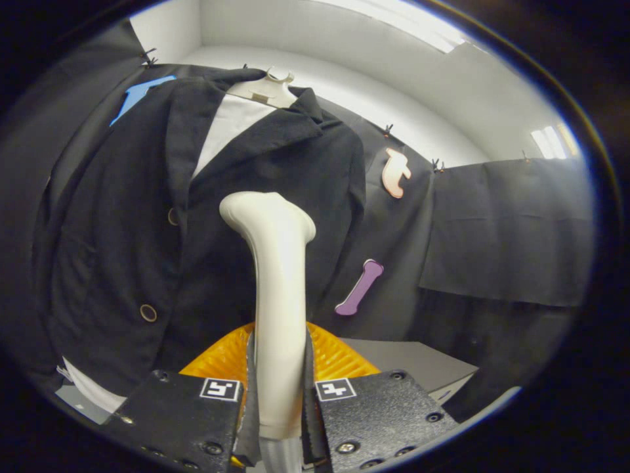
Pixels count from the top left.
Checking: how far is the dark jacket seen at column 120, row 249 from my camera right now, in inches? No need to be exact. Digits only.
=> 6
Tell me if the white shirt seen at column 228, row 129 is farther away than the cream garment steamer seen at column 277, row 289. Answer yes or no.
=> yes
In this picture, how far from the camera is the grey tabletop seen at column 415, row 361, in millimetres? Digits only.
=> 415
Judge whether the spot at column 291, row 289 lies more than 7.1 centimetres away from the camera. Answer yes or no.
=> yes
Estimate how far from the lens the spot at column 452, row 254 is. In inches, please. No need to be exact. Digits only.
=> 35
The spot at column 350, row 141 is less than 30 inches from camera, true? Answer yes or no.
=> yes
